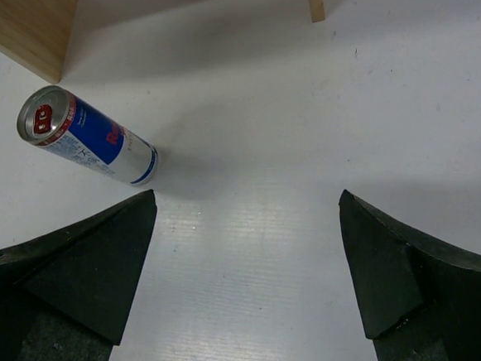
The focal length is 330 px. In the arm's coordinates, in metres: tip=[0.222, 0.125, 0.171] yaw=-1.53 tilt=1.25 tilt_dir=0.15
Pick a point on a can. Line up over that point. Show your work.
Can: at (89, 136)
Going straight down, the gripper lands at: (309, 241)
Gap right in the image ≈ -0.166 m
Gap up in the image ≈ 0.081 m
Image right, in the arm's axes = (cos(yaw), sin(yaw)) = (cos(-1.53), sin(-1.53)) = (0.041, -0.999)
Image up, in the arm's axes = (-sin(yaw), cos(yaw)) = (0.999, 0.041)
Move = gap right × image right + gap up × image up = -0.166 × (0.041, -0.999) + 0.081 × (0.999, 0.041) = (0.074, 0.169) m
New position = tip + move = (0.222, 0.125) + (0.074, 0.169) = (0.296, 0.294) m
Distance to move = √(0.074² + 0.169²) = 0.184 m
Already lined up (within 0.02 m)? 0.184 ≥ 0.02, so no
